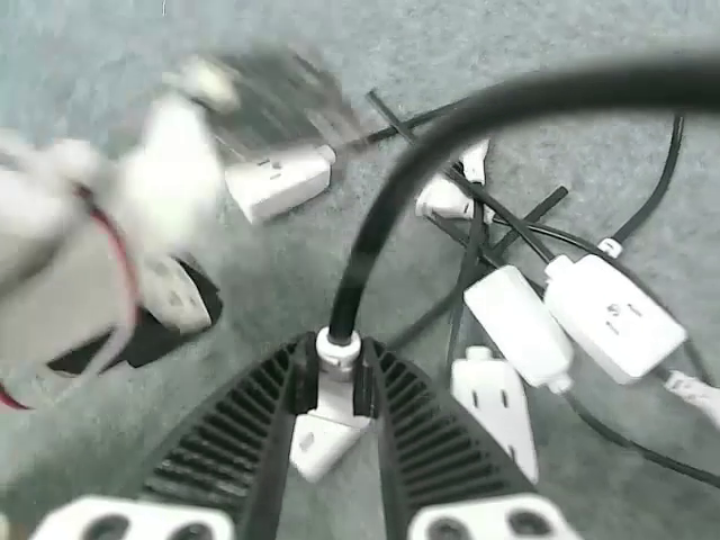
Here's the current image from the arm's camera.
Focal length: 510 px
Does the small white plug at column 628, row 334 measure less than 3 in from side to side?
yes
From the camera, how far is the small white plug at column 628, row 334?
20.1 cm
